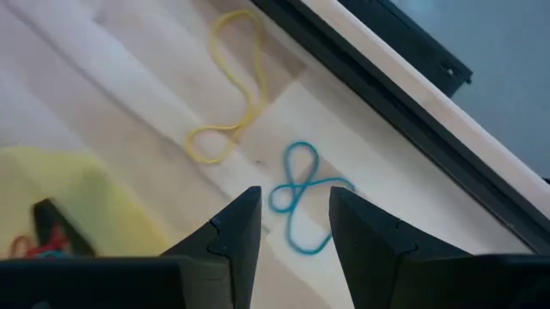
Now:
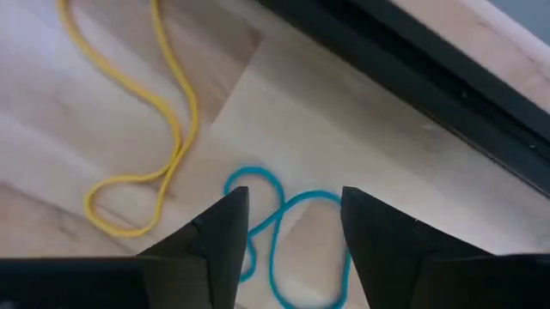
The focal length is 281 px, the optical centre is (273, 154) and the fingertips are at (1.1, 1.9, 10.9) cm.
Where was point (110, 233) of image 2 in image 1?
[194, 159]
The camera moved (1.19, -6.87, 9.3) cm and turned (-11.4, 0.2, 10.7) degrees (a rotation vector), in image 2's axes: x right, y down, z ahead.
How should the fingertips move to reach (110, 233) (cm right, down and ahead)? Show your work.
Same point in image 1: (194, 159)
Lens distortion: small
Corrected for the turn = (194, 159) rotated by (11.4, -0.2, -10.7) degrees = (189, 118)
Disparity in y = 118 - 233 = -115 px
Pixels from centre = 118 - 154 = -36 px
Depth = (focal length * move down - pixels from centre * move ahead) / disparity = (281 * (-6.87) - (-36) * 9.3) / (-115) = (-1930.47 - (-334.8)) / (-115) = -1595.67 / (-115) = 13.9 cm
Right of the camera = (x - centre x) * depth / focal length = (110 - 273) * 13.9 / 281 = -8.1 cm
Down from the camera = (y - centre y) * depth / focal length = (233 - 154) * 13.9 / 281 = 3.9 cm
Offset = (right, down, depth) - fingertips = (-8.1, 3.9, 13.9) - (1.1, 1.9, 10.9) = (-9.2, 2.0, 3.0) cm
Between the fingers? no
